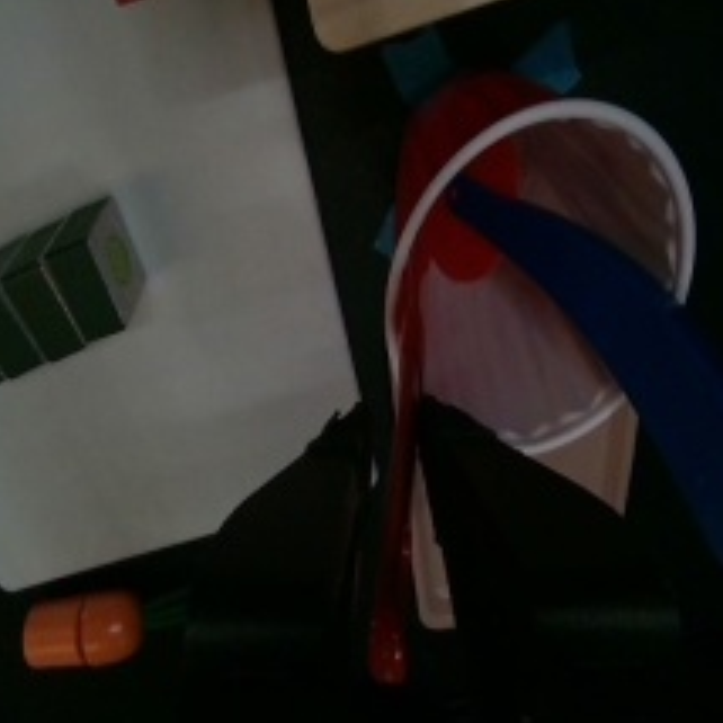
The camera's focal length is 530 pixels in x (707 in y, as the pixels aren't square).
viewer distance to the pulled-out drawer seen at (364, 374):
no pulled-out drawer in this image
